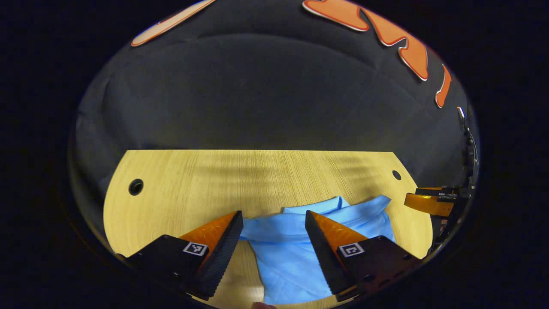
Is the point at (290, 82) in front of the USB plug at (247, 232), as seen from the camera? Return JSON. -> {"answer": null}
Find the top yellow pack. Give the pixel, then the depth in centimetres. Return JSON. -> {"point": null, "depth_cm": null}
is the camera less than 14 cm away from the point at (329, 114)
Return JSON. -> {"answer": false}
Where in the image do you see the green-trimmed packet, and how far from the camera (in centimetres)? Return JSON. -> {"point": null, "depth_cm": null}
